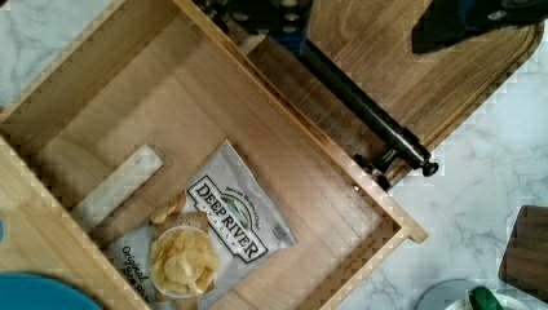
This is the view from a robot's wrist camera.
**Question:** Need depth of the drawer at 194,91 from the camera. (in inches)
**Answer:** 17.8 inches

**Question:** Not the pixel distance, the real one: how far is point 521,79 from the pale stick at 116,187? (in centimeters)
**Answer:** 45.5 centimeters

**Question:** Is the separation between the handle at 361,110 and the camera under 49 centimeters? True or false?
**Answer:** True

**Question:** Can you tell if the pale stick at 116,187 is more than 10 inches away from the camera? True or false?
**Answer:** True

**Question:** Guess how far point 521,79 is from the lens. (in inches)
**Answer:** 17.5 inches

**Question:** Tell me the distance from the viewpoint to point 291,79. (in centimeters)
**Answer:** 46.0 centimeters

